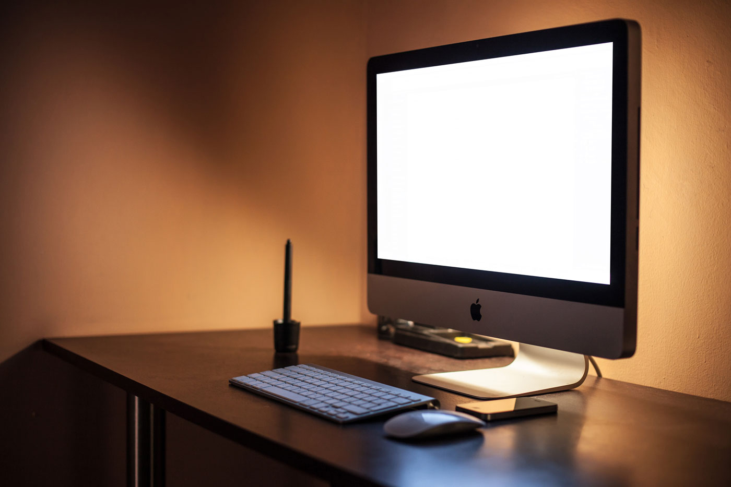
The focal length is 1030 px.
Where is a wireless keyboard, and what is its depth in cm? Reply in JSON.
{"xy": [330, 392], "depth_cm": 120.8}
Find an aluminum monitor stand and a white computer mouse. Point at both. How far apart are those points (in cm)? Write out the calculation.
Aluminum monitor stand: at (517, 374), depth ≈ 137.2 cm
White computer mouse: at (429, 423), depth ≈ 106.4 cm
Difference across the image ≈ 13.5 cm
Depth difference = 137.2 - 106.4 = 30.8 cm
Straight-line distance = √(difference across the image² + depth difference²) = √(13.5² + 30.8²) = 33.6 cm
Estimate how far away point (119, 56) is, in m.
1.689
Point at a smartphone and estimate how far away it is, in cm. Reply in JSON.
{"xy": [507, 408], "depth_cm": 116.7}
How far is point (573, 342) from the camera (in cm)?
121.7
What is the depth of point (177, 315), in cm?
176.6
